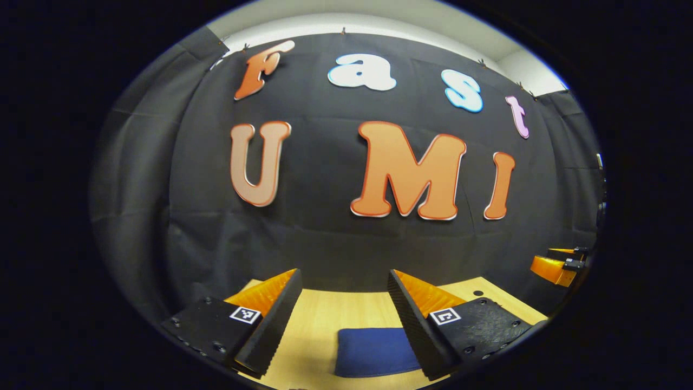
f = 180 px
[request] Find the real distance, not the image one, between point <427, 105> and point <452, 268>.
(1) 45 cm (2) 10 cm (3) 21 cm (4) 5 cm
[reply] (1)
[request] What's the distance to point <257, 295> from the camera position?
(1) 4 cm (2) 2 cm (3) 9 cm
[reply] (3)
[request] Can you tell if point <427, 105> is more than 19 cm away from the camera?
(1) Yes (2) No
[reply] (1)
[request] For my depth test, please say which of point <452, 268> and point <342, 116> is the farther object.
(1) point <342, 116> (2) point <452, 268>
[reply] (2)
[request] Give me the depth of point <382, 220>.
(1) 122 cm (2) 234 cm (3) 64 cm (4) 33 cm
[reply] (4)
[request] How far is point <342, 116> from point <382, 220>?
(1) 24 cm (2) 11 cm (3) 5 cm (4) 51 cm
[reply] (1)
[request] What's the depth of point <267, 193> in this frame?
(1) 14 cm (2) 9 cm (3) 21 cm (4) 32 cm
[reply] (4)
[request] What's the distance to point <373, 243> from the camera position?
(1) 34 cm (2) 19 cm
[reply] (1)
